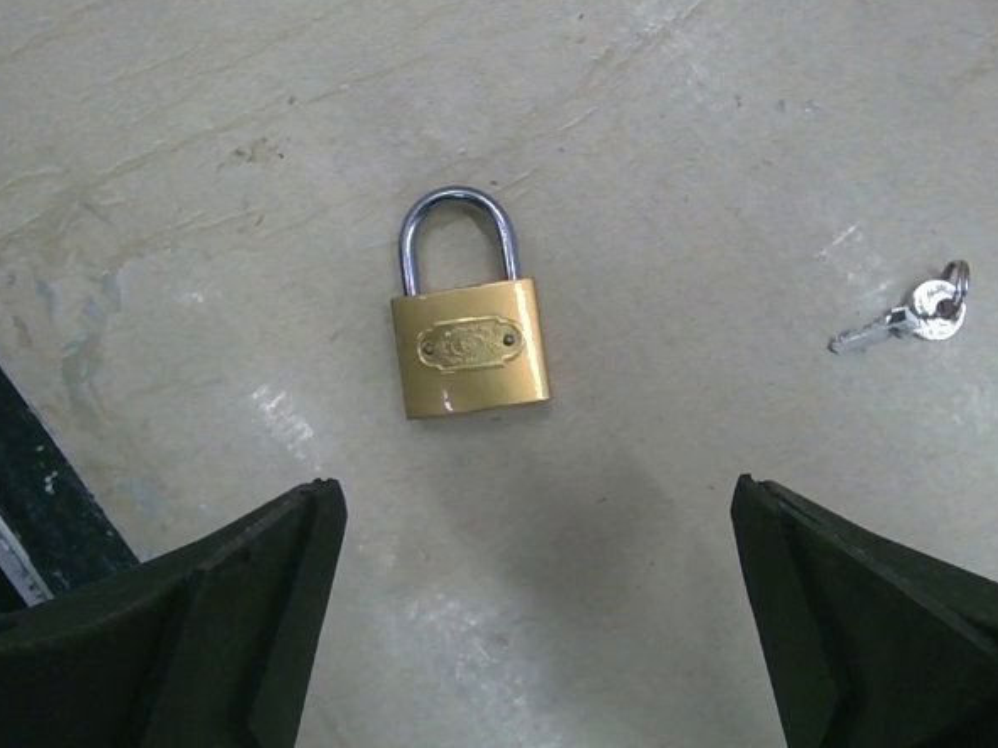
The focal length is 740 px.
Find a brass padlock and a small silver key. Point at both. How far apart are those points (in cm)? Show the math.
Brass padlock: pixel (471, 335), depth ≈ 18.2 cm
Small silver key: pixel (909, 313), depth ≈ 18.6 cm
Difference in the image plane ≈ 11.1 cm
Depth difference = 18.6 − 18.2 = 0.4 cm
Distance = √(difference in the image plane² + depth difference²) = √(11.1² + 0.4²) = 11.1 cm
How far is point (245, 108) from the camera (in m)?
0.198
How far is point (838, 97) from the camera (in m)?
0.191
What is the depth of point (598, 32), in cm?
19.4
